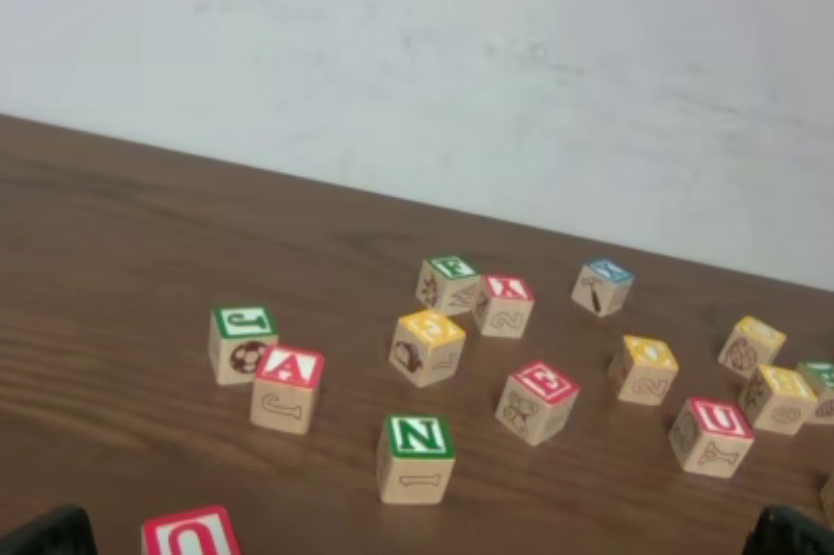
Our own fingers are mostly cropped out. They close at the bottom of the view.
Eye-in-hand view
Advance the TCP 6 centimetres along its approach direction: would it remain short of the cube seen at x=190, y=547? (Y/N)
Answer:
Y
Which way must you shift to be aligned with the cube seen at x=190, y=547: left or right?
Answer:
left
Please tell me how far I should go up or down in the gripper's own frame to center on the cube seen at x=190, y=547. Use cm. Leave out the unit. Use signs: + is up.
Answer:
-11.0
